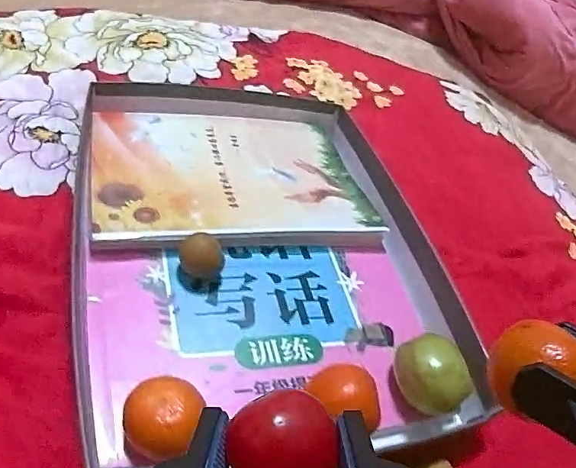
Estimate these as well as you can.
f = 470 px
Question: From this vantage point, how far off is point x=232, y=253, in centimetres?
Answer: 29.2 centimetres

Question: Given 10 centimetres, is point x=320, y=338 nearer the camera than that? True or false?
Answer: false

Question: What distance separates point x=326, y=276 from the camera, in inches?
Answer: 12.0 inches

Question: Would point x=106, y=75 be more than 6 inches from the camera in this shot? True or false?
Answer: true

